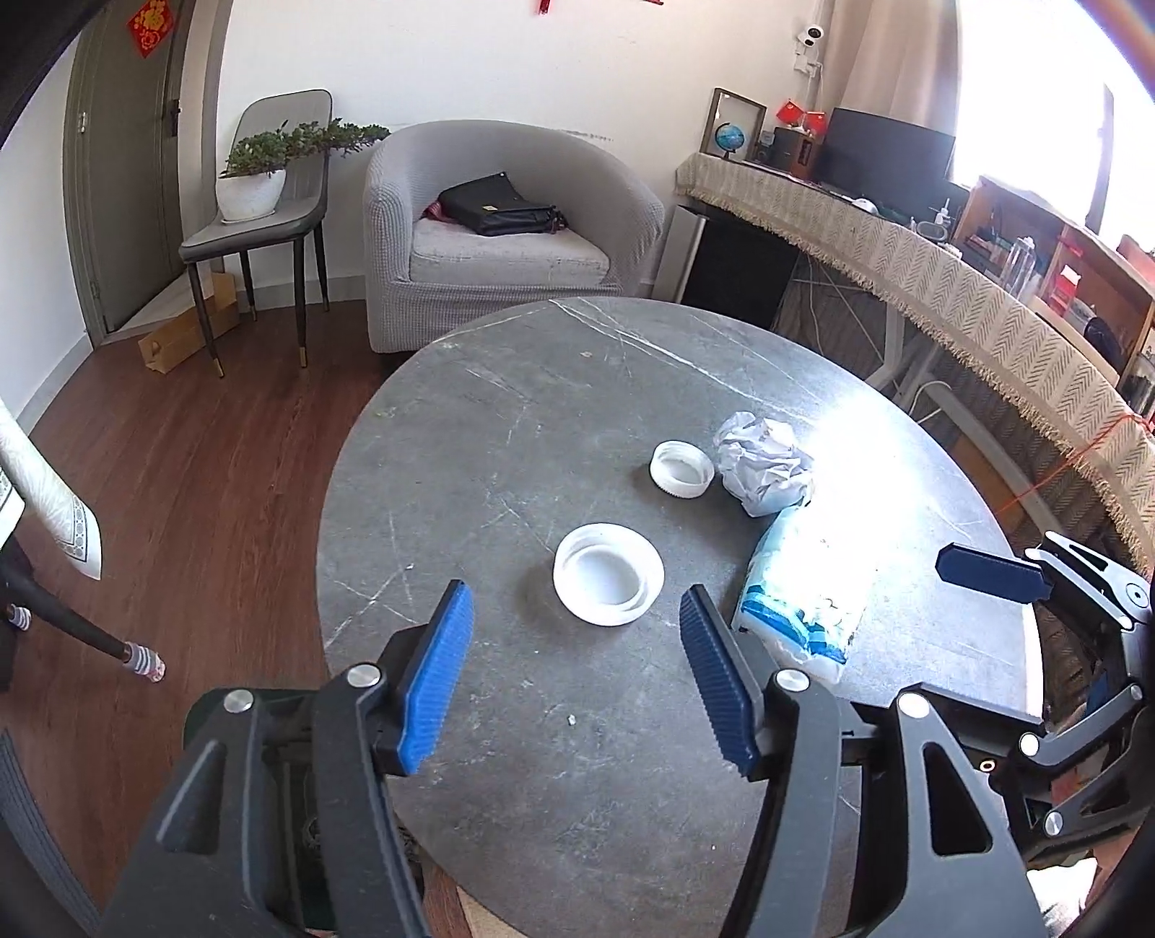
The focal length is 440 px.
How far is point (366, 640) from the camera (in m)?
0.131
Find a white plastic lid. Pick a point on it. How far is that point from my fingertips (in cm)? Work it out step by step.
Where the fingertips would meet: at (572, 593), depth ≈ 13.1 cm
White plastic lid: at (679, 467), depth ≈ 21.8 cm
Ahead = object depth − fingertip depth = 21.8 − 13.1 = 8.7 cm
Right of the fingertips ≈ 5.3 cm
Down from the fingertips ≈ -4.0 cm
Total distance = √(ahead² + right² + down²) = √(8.7² + 5.3² + (-4.0)²) = 10.9 cm
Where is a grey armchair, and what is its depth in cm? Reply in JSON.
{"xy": [431, 275], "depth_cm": 86.7}
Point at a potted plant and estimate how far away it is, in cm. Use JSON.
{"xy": [250, 184], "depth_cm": 72.5}
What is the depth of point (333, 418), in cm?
94.7
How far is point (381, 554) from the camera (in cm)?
15.6
